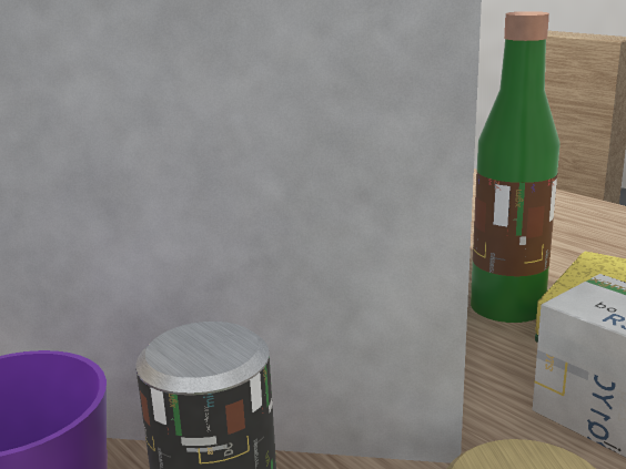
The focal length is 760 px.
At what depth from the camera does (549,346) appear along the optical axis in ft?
1.509

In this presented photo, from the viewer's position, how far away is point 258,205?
401 mm

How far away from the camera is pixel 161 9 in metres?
0.372

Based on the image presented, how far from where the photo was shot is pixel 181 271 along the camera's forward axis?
1.389ft

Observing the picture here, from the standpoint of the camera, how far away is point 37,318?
451 mm

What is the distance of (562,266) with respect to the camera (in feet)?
2.269

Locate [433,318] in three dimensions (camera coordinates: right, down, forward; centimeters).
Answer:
(6.5, 4.5, 40.8)

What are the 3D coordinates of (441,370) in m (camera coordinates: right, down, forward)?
(0.071, 0.075, 0.419)

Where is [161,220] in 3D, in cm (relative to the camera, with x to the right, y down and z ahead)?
(-8.2, -0.8, 41.4)

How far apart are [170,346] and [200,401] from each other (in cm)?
3.3

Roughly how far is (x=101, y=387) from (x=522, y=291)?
0.354 metres

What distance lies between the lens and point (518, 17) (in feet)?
1.735

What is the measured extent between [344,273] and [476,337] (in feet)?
0.682

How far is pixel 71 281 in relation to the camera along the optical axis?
17.23 inches

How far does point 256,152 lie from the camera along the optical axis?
39.1 centimetres
